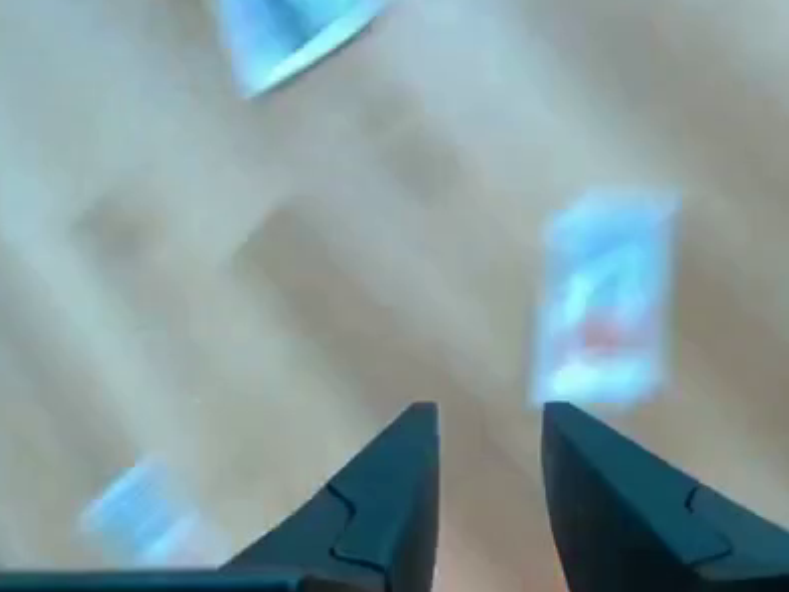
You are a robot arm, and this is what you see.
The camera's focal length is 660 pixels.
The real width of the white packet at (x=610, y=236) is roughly 4.0 cm.
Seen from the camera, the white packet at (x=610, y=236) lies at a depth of 21.5 cm.
